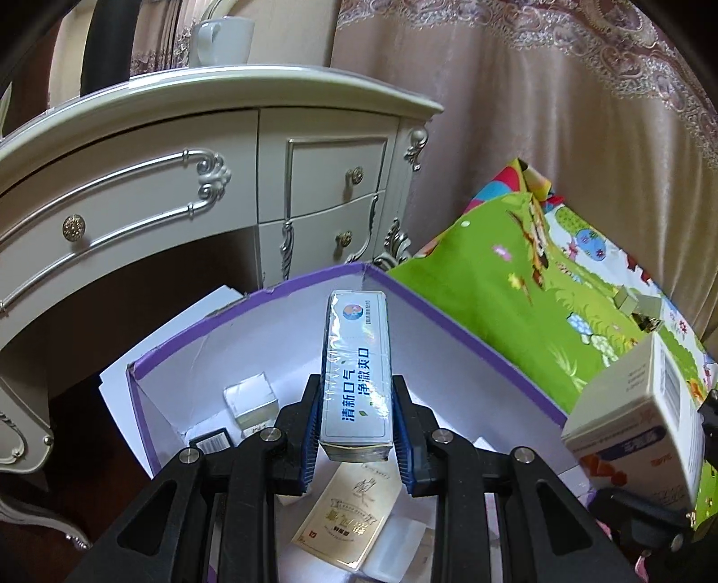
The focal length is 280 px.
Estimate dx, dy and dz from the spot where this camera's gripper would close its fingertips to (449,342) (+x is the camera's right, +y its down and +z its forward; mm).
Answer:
(84, -6, 102)

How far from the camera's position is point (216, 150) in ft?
0.766

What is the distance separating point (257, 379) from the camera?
24.4 centimetres

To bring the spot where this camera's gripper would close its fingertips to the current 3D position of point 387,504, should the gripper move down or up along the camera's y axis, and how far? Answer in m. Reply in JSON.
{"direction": "down", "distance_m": 0.109}

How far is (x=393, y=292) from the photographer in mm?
261

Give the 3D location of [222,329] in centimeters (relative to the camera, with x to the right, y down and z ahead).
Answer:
(-10.7, 1.6, 20.7)

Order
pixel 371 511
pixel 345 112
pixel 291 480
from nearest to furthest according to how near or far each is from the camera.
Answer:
pixel 291 480 → pixel 371 511 → pixel 345 112

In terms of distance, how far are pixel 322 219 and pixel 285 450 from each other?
36.1 centimetres

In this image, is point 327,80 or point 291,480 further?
point 327,80

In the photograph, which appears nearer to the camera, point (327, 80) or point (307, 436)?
point (307, 436)

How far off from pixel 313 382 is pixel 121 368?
32.9 centimetres

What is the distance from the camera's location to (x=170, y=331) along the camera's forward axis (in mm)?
300

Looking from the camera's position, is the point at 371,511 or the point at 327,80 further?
the point at 327,80

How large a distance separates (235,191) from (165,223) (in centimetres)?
9.1

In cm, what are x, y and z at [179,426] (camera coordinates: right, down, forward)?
(-16.2, 10.8, 20.2)

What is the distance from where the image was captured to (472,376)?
0.743ft

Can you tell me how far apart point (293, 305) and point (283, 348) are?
0.049 meters

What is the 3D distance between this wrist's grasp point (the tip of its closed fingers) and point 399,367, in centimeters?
18.4

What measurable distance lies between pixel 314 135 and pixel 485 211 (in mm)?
229

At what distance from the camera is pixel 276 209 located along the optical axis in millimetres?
329

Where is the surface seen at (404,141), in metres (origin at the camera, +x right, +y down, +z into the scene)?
(0.090, -0.306, 0.430)

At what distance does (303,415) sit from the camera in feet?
0.293

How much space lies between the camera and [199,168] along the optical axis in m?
0.235

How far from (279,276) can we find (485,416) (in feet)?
1.082

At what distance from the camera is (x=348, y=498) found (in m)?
0.167

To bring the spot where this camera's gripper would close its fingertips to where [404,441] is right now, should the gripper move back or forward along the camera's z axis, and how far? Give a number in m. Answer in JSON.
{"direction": "back", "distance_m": 0.050}

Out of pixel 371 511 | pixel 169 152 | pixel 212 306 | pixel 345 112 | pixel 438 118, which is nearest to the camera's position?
pixel 371 511
